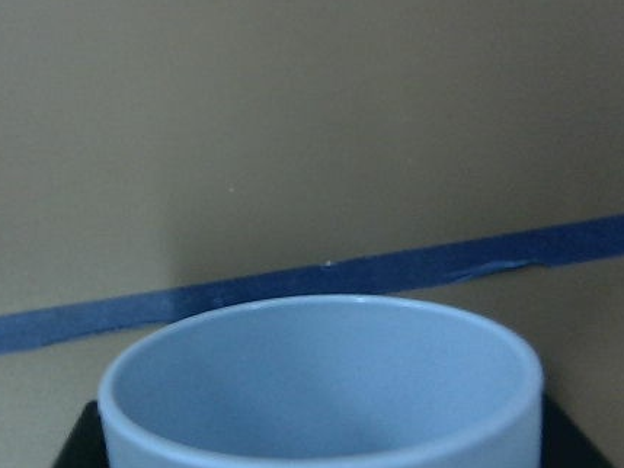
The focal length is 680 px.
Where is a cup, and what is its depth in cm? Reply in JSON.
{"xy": [300, 406], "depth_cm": 15.6}
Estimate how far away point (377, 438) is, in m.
0.151
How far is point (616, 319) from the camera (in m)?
0.163
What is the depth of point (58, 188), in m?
0.167
